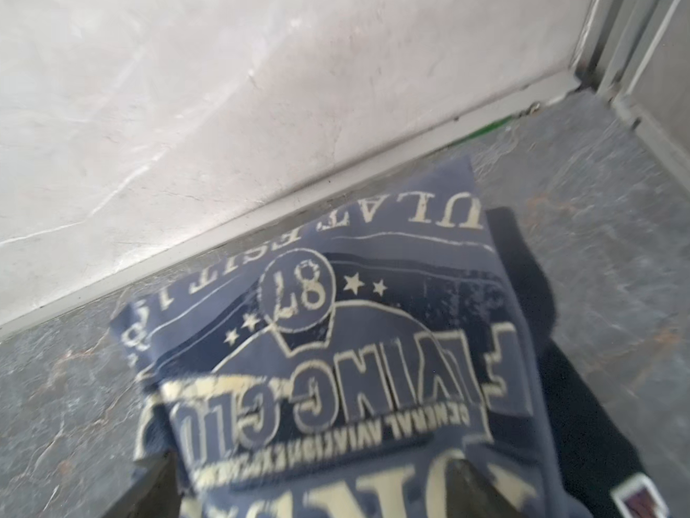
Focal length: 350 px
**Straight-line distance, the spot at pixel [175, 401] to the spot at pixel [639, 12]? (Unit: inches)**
I get 14.4 inches.

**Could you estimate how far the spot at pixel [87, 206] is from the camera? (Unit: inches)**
Estimated at 10.9 inches.

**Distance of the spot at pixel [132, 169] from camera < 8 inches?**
no

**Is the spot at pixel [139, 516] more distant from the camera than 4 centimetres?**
yes

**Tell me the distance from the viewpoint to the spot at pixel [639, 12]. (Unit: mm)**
About 263 millimetres from the camera.

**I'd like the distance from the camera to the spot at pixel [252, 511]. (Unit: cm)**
12.7 centimetres or so.

